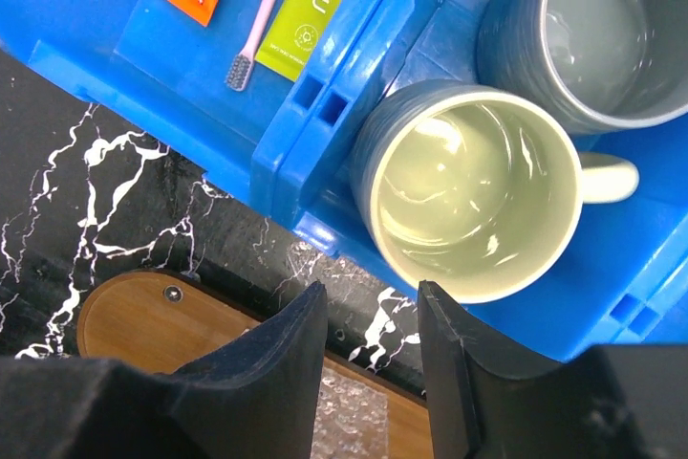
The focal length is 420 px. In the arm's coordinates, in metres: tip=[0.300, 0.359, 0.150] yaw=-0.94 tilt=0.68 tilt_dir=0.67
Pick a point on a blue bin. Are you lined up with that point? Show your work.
Blue bin: at (665, 274)
Where the gripper would land if it went straight down: (366, 239)
Error right in the picture ≈ 0.123 m
Error up in the picture ≈ -0.002 m
Picture right, in the arm's axes = (cos(yaw), sin(yaw)) = (cos(-0.94), sin(-0.94)) = (0.590, -0.808)
Picture up, in the arm's axes = (-sin(yaw), cos(yaw)) = (0.808, 0.590)
Move = error right * picture right + error up * picture up = 0.123 * (0.590, -0.808) + (-0.002) * (0.808, 0.590) = (0.071, -0.101) m
Target = tip + move = (0.300, 0.359) + (0.071, -0.101) = (0.371, 0.258) m
Distance to move = sqrt(0.071^2 + (-0.101)^2) = 0.123 m
Lined up (within 0.02 m)? 0.123 >= 0.02, so no
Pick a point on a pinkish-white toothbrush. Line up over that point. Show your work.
Pinkish-white toothbrush: at (241, 71)
Where the gripper would land if it went straight down: (366, 239)
Error right in the picture ≈ -0.074 m
Error up in the picture ≈ 0.094 m
Picture right, in the arm's axes = (cos(yaw), sin(yaw)) = (cos(-0.94), sin(-0.94)) = (0.590, -0.808)
Picture up, in the arm's axes = (-sin(yaw), cos(yaw)) = (0.808, 0.590)
Move = error right * picture right + error up * picture up = -0.074 * (0.590, -0.808) + 0.094 * (0.808, 0.590) = (0.032, 0.115) m
Target = tip + move = (0.300, 0.359) + (0.032, 0.115) = (0.332, 0.474) m
Distance to move = sqrt(0.032^2 + 0.115^2) = 0.119 m
Lined up already (within 0.02 m)? 0.119 >= 0.02, so no
